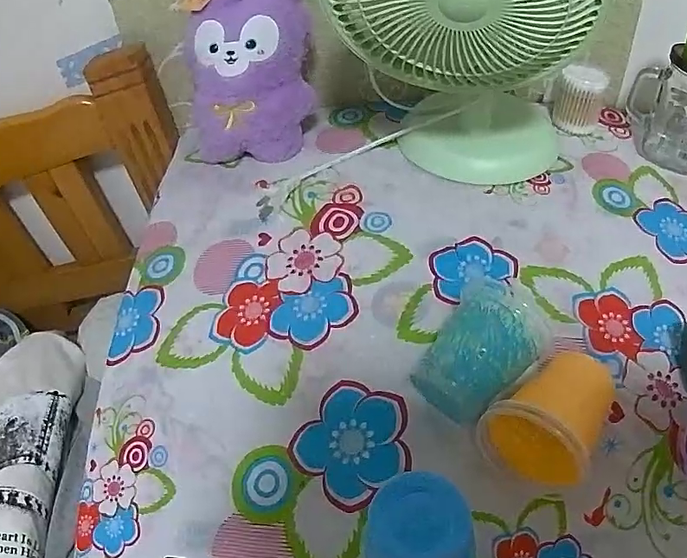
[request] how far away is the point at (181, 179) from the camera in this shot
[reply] The depth is 591mm.
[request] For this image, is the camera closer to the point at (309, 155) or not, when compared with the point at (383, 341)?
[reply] no
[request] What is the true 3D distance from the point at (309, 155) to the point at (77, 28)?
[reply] They're about 341mm apart.
